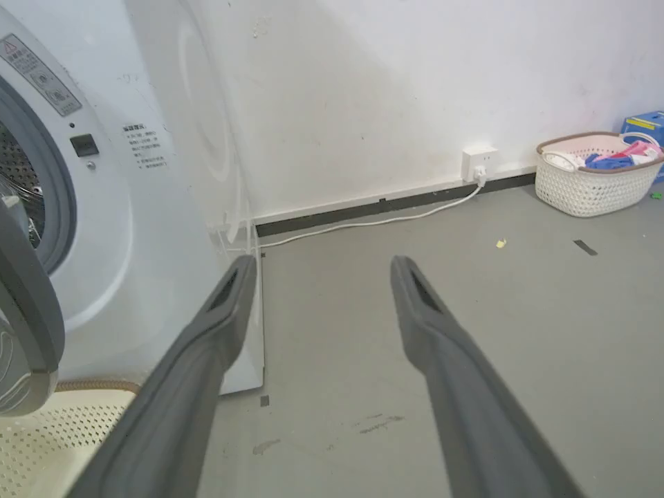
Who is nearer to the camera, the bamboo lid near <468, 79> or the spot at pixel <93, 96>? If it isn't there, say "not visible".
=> not visible
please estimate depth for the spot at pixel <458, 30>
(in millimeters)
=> About 824 millimetres.
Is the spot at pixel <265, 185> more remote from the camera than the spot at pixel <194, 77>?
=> Yes.
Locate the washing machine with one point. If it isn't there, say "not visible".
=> <151, 207>
